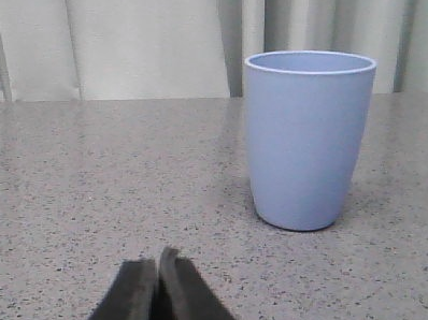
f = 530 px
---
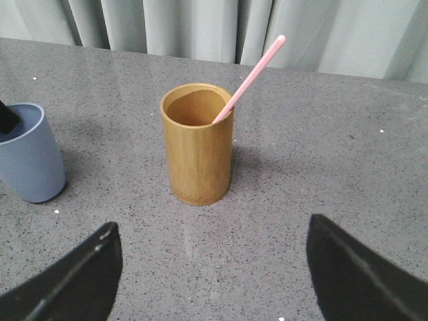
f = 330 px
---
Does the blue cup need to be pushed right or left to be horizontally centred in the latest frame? right
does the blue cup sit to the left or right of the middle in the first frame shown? right
